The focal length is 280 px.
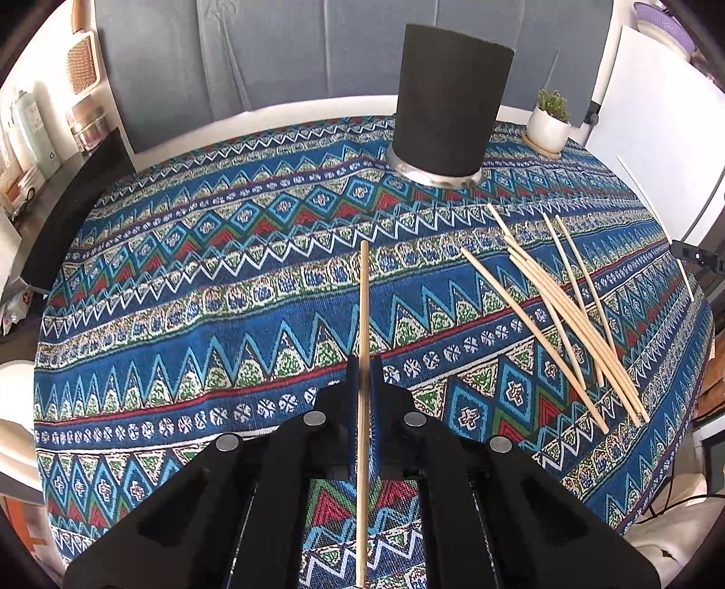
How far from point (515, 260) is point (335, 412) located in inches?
7.52

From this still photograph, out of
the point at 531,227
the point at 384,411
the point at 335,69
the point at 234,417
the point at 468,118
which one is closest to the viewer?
the point at 384,411

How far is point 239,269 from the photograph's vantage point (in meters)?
0.20

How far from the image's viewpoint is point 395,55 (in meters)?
0.36

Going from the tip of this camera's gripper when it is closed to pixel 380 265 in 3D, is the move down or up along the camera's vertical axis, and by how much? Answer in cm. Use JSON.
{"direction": "up", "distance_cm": 5.6}

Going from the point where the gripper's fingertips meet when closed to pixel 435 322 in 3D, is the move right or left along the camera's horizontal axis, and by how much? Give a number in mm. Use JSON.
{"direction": "right", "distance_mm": 49}

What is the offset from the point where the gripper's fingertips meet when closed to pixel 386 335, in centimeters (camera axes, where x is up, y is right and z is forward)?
(1.0, 1.6, 4.3)

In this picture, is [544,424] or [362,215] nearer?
[544,424]

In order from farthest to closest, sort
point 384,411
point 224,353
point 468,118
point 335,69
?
point 335,69 → point 468,118 → point 224,353 → point 384,411

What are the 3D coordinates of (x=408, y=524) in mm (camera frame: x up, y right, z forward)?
(-120, 24, 108)

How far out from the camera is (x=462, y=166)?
25.3 cm

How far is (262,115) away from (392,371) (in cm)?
47.6

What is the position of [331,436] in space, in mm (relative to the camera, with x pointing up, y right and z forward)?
(-43, -9, 76)

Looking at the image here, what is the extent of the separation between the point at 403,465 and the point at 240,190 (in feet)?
0.91

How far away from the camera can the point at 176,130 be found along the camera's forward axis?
35.5cm

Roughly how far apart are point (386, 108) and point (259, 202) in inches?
14.58

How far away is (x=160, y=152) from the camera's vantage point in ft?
1.22

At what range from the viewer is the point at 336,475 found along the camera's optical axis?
66 millimetres

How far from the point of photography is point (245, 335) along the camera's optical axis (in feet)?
0.55

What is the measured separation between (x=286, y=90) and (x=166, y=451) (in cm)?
51.6

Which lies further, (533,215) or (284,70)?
(284,70)

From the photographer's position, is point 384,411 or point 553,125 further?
point 553,125

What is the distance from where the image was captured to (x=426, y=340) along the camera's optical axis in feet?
0.57

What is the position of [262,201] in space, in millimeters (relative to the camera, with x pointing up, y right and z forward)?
(87, -92, 241)

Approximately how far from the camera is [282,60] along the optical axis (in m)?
0.33

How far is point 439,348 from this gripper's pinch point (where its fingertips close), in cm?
6.3

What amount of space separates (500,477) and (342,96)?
0.55 meters
